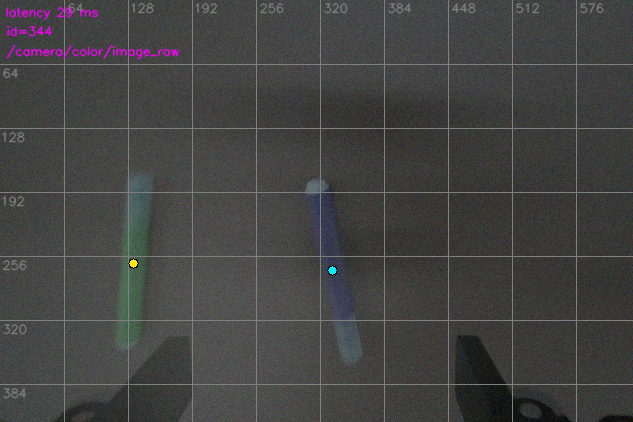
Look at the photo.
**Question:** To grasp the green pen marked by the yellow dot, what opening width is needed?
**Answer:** ~1.9 cm.

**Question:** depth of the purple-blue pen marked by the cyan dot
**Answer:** ~29.2 cm.

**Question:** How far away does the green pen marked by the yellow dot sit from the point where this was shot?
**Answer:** ~30.6 cm.

